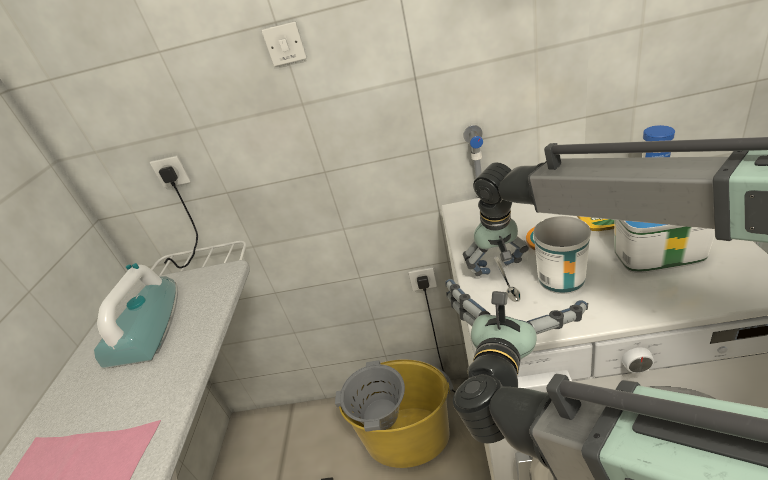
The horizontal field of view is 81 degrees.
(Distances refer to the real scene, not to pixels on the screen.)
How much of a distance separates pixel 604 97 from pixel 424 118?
46.9 centimetres

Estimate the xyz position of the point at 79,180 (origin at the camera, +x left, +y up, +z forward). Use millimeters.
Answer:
(875, 171, 1292)

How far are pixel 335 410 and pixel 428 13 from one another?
147.2 centimetres

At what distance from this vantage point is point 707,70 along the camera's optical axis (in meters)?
1.134

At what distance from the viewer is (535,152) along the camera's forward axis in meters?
1.256

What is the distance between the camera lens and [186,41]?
42.65 inches

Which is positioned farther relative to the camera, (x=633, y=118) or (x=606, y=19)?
(x=633, y=118)

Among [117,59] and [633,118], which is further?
[633,118]

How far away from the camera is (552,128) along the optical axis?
3.991 ft

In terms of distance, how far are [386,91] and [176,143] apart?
1.941ft

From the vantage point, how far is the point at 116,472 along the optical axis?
765 millimetres

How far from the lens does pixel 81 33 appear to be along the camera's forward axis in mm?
1071

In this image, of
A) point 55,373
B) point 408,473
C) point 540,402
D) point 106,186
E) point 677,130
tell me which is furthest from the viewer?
point 408,473

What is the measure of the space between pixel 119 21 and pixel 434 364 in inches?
58.01

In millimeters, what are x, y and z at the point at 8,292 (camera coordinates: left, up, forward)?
(874, -122, 1046)

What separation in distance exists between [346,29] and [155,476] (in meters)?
0.994

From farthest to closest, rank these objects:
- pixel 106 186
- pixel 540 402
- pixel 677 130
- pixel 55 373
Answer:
pixel 106 186
pixel 677 130
pixel 55 373
pixel 540 402

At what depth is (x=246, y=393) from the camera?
6.075ft

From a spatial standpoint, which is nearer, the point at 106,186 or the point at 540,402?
the point at 540,402

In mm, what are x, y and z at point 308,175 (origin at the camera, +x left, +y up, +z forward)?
(217, 185, 1289)

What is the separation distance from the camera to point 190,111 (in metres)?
1.180

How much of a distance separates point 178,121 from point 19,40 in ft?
1.263

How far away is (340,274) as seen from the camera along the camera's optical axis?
149.8 cm
